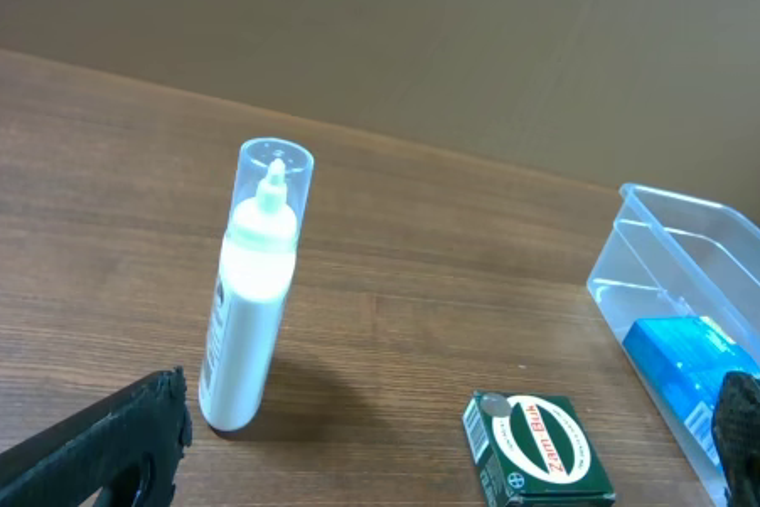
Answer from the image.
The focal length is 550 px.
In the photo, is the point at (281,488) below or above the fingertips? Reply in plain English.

The point at (281,488) appears below the fingertips in the photo.

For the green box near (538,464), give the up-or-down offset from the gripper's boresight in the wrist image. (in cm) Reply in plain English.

Looking through the wrist camera, the vertical separation between the gripper's forward line and the green box is 16.4 cm down.

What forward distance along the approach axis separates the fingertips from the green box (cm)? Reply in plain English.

Projected onto the approach axis, the distance from the fingertips to the green box comes to 11.7 cm.

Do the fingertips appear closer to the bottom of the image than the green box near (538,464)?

No.

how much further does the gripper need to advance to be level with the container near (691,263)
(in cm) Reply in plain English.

Measured along the approach axis, the fingertips are short of the container near (691,263) by 24.7 cm.

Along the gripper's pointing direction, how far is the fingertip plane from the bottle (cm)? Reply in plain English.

Moving straight along its axis, the tool tip reaches the level of the bottle after 11.4 cm.

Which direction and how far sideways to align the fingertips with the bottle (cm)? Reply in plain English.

The lateral shift required before the jaws line up with the bottle is 7.9 cm to the left.

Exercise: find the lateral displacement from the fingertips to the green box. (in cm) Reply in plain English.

The left/right displacement of the green box relative to the tool tip is 4.2 cm to the right.

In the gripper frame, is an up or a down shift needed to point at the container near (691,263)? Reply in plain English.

In the gripper frame, the vertical direction toward the container near (691,263) is down.

